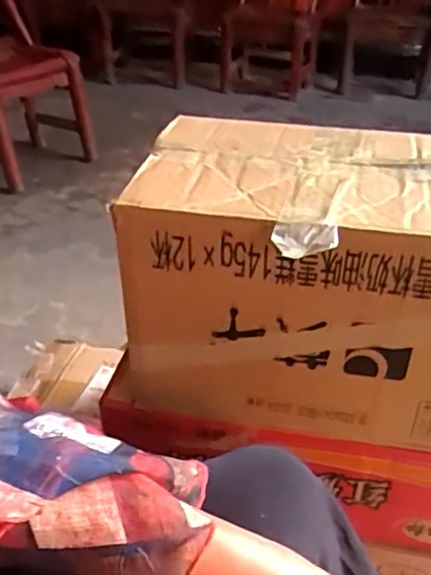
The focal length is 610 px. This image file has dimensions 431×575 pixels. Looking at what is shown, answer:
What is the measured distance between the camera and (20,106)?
6.770 feet

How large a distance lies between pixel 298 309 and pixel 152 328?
0.125 m

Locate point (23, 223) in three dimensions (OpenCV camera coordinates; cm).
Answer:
(-53.1, -16.8, 174.0)

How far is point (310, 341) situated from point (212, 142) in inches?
8.27

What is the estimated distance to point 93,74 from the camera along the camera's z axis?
2.719m

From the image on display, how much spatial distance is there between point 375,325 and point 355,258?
58 millimetres

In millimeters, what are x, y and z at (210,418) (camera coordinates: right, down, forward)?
(-4, 120, 545)

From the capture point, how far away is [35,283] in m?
1.446

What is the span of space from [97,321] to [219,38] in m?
1.896

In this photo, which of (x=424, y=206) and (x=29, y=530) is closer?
(x=29, y=530)

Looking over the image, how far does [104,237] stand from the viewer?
1590mm

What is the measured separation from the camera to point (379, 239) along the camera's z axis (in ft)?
1.412

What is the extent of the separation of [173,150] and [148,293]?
0.132 m

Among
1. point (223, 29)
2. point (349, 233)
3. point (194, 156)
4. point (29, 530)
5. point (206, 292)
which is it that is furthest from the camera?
point (223, 29)

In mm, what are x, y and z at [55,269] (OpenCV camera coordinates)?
(-384, -36, 1488)

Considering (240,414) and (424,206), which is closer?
(424,206)

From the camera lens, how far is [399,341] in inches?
18.13

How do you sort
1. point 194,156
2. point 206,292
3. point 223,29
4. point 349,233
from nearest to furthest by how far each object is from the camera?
point 349,233
point 206,292
point 194,156
point 223,29

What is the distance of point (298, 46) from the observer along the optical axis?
2.790 metres

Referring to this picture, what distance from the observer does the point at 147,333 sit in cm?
51.4

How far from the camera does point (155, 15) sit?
2745mm

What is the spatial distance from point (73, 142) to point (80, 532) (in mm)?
1934
